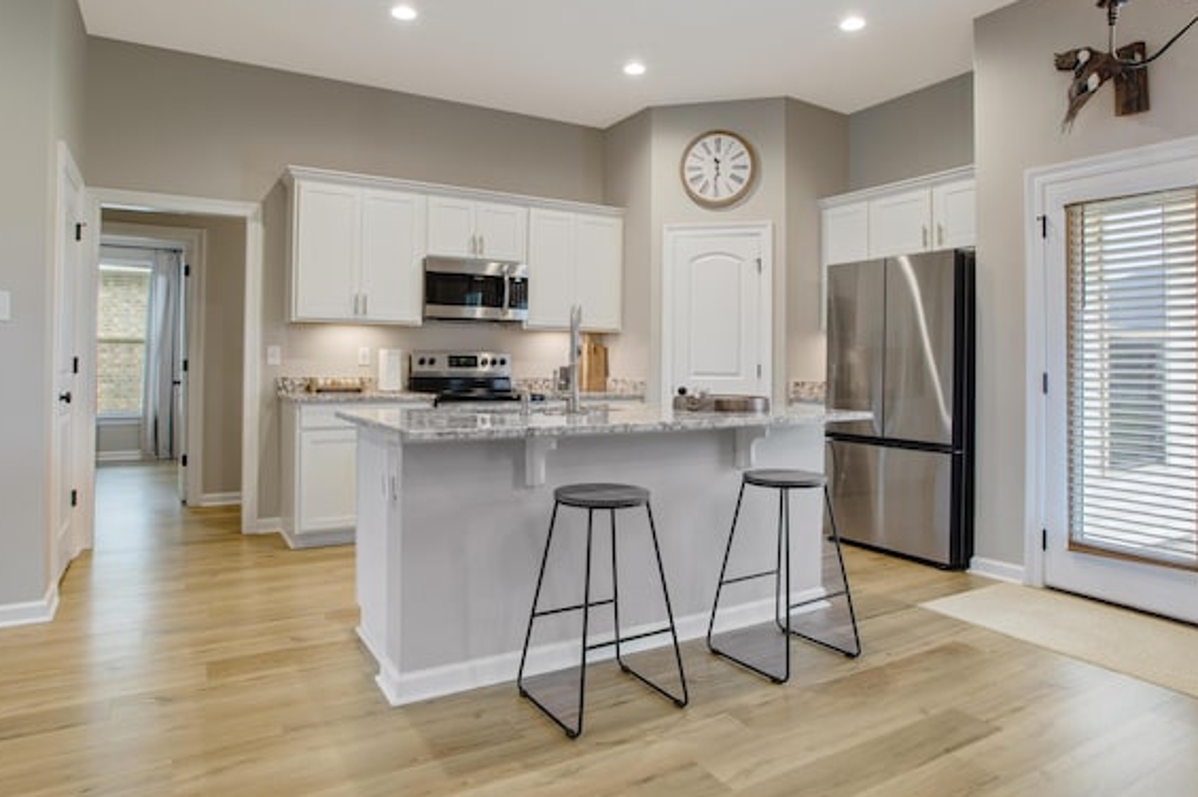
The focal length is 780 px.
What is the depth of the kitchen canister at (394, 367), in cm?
523.8
